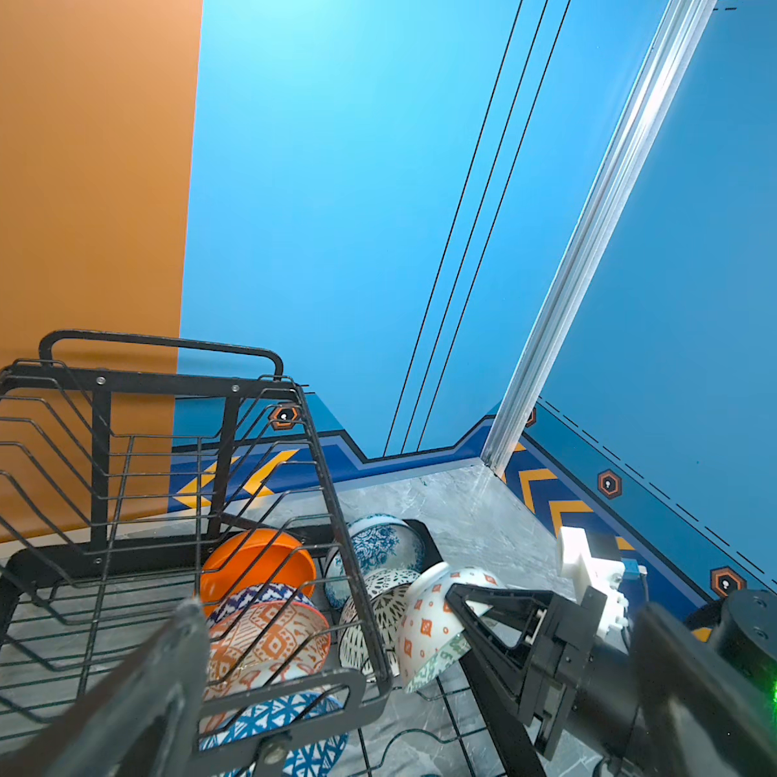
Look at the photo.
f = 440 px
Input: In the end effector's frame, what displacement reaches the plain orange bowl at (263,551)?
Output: Left: 14.3 cm, down: 22.3 cm, forward: 23.3 cm
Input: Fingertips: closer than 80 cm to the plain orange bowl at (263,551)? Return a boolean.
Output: True
